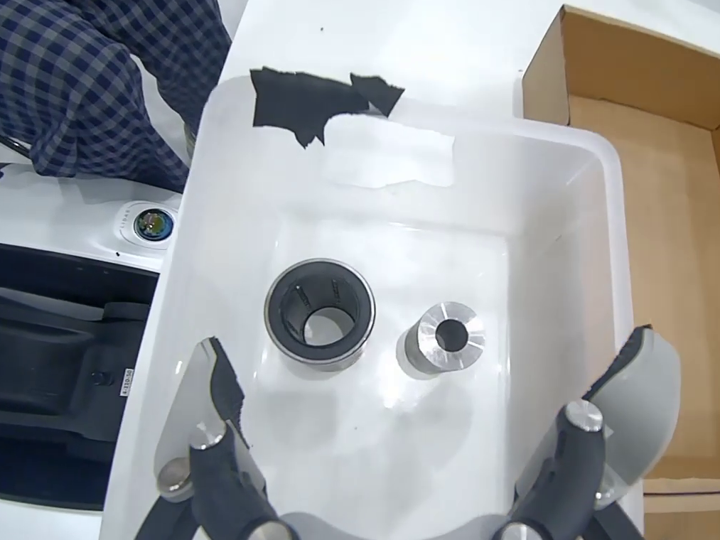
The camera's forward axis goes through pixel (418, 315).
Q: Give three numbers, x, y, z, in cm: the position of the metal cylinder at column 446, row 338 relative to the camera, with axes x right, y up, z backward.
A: (2.0, -1.3, -18.6)
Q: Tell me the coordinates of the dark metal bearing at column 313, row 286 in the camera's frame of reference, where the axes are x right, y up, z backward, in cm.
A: (-5.0, 1.5, -17.8)
